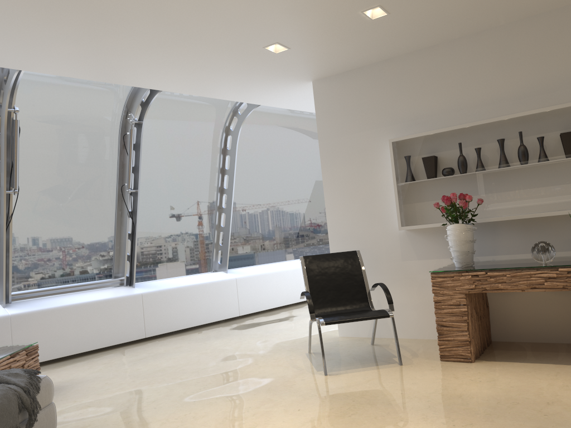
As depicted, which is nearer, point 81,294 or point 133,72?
point 133,72

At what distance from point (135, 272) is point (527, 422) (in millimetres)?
5037

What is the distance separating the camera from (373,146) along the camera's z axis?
525 cm

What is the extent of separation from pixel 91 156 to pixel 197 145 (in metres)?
1.57

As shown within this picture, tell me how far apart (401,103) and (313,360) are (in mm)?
2705

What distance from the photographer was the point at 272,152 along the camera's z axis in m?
8.22

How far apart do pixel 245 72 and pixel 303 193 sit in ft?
13.1

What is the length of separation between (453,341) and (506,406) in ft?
3.48

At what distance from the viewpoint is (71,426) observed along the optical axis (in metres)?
3.44

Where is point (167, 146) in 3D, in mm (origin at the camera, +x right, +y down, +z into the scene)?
(-1637, -933, 6863)

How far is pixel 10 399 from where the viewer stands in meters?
2.77

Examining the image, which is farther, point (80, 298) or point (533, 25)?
point (80, 298)

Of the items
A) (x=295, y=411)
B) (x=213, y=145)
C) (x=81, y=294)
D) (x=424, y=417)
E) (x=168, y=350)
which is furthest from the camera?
(x=213, y=145)

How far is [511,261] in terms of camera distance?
4.30 meters

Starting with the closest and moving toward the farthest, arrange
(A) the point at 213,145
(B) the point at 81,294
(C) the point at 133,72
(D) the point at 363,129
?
(C) the point at 133,72, (D) the point at 363,129, (B) the point at 81,294, (A) the point at 213,145

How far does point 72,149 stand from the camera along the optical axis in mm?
5990

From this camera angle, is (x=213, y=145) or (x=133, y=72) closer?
(x=133, y=72)

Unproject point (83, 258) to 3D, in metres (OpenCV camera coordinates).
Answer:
(-2.58, 0.58, 6.34)

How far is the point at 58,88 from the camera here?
18.3 ft

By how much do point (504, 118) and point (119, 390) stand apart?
13.5 ft

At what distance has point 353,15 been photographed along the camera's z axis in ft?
13.2

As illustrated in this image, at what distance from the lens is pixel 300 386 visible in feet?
12.6

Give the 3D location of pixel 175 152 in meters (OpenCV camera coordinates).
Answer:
(-1.55, -0.86, 6.97)
